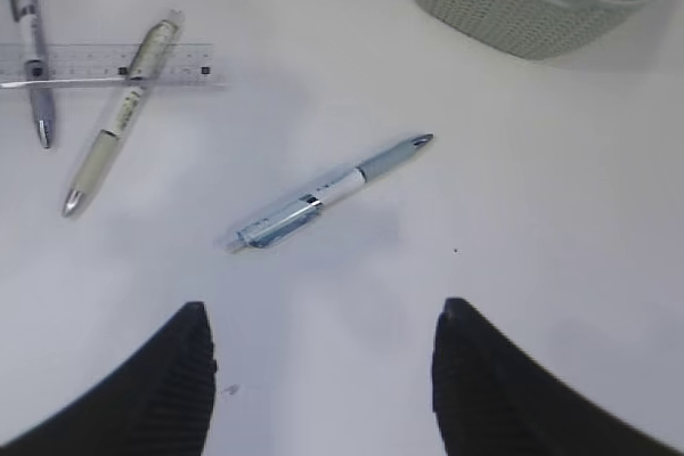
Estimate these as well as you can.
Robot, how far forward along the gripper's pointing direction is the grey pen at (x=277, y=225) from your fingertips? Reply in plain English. For the fingertips to be even with the grey pen at (x=277, y=225), the arm must advance 7.7 inches.
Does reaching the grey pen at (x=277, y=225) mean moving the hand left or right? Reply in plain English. From the hand's current position, the grey pen at (x=277, y=225) is to the left.
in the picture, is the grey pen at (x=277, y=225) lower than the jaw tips No.
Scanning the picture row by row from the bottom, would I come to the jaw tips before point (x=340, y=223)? Yes.
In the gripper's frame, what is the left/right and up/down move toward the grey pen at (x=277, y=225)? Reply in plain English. To line the gripper up with the grey pen at (x=277, y=225) in its own frame, it should move 0.9 inches to the left and 3.1 inches down.
